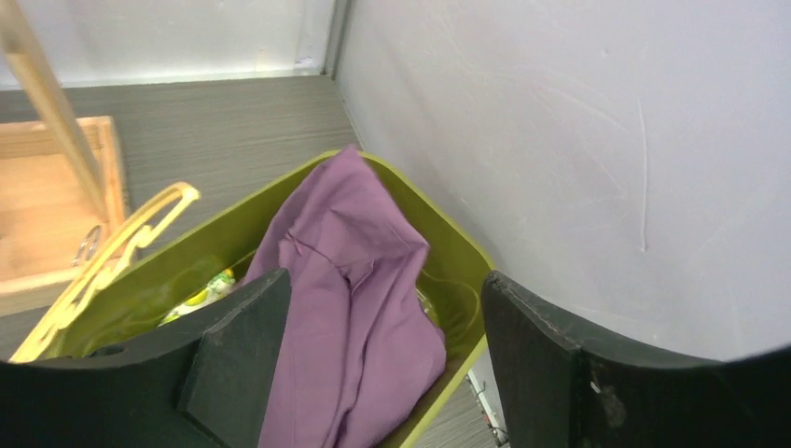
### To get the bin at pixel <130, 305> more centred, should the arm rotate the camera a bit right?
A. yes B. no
B

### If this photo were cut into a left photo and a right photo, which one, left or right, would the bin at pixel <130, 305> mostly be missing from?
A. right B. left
A

